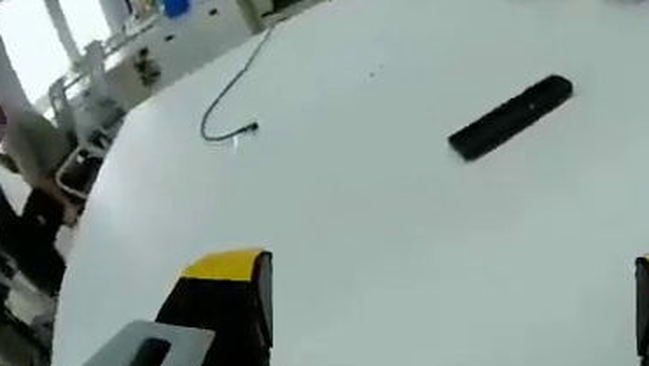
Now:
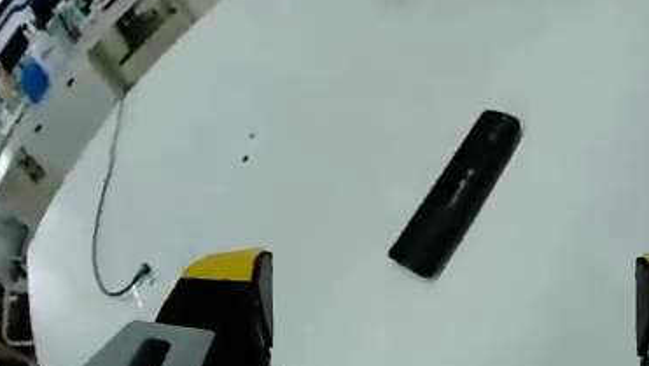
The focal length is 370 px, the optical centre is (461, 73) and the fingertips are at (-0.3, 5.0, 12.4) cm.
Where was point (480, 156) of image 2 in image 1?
[538, 98]
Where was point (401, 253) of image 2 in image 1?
[456, 141]
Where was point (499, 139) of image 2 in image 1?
[555, 92]
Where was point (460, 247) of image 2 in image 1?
[499, 148]
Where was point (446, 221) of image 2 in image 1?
[496, 130]
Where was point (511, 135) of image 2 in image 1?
[564, 93]
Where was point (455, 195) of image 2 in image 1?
[510, 116]
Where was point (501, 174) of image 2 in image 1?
[547, 113]
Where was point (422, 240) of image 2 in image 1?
[474, 138]
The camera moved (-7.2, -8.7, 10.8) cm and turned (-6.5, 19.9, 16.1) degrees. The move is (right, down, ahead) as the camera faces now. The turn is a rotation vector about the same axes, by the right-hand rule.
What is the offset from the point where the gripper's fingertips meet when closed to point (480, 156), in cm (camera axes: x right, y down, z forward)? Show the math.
Match in image 1: (538, 98)
Lens distortion: small
With the camera's turn undone = (538, 98) rotated by (6.5, -19.9, -16.1) degrees = (408, 52)
Shift in y = 52 - 156 = -104 px
Pixels from centre = 52 - 73 = -21 px
Depth = (focal length · move down - pixels from centre · move ahead) / shift = (370 · (-8.7) - (-21) · 10.8) / (-104) = (-3219 - (-226.8)) / (-104) = -2992.2 / (-104) = 28.8 cm
Right of the camera = (x - centre x) · depth / focal length = (480 - 461) · 28.8 / 370 = 1.5 cm
Down from the camera = (y - centre y) · depth / focal length = (156 - 73) · 28.8 / 370 = 6.5 cm
Offset = (right, down, depth) - fingertips = (1.5, 6.5, 28.8) - (-0.3, 5.0, 12.4) = (1.8, 1.5, 16.4) cm
Between the fingers? no
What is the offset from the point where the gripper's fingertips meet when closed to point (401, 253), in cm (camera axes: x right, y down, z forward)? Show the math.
Match in image 1: (456, 141)
Lens distortion: too large to triangulate
Depth by eye ≈ 24.5 cm
Right of the camera ≈ -4.4 cm
Down from the camera ≈ 13.1 cm
Offset = (right, down, depth) - fingertips = (-4.4, 13.1, 24.5) - (-0.3, 5.0, 12.4) = (-4.1, 8.1, 12.1) cm
Between the fingers? no
